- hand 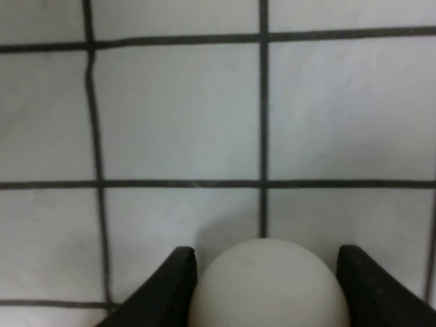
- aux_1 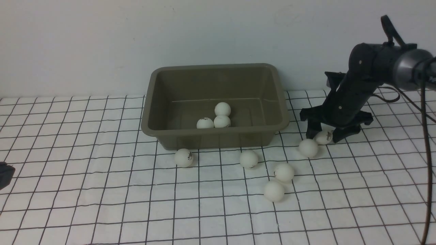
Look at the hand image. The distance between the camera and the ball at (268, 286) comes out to 87 mm.
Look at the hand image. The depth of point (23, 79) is 120 mm.
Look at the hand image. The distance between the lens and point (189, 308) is 102 mm.
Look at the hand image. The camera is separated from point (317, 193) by 112 mm.
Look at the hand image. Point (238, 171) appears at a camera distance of 115 mm.
